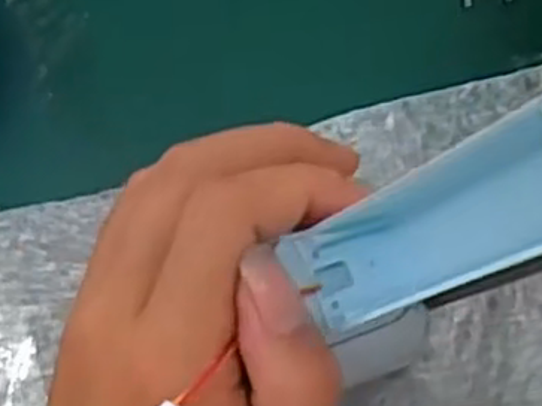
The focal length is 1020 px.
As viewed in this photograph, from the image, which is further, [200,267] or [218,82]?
[218,82]

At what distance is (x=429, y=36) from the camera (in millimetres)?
339

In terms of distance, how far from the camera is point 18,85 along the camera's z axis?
0.33m

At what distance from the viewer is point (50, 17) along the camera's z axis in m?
0.33

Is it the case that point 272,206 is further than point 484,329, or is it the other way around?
point 484,329

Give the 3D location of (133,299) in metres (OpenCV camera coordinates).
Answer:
(-0.032, 0.023, 0.240)

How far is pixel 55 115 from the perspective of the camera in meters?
0.33

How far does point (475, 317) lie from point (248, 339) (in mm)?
101

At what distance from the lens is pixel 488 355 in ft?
1.02

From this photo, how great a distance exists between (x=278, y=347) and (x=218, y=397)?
0.058 ft

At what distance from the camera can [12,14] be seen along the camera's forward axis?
1.077 feet

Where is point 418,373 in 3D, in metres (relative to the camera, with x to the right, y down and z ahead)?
(0.043, 0.050, 0.304)

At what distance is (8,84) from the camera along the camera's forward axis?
325mm

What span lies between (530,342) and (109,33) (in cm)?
16.4

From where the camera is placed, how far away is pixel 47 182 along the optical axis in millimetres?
322

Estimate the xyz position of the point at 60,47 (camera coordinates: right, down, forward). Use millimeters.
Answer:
(-69, -51, 329)

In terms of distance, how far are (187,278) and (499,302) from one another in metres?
0.12

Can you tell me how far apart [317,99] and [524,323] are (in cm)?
9.6

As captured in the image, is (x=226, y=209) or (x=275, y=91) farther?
(x=275, y=91)

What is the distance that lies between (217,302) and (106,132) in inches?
4.53

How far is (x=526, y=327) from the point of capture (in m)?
0.32
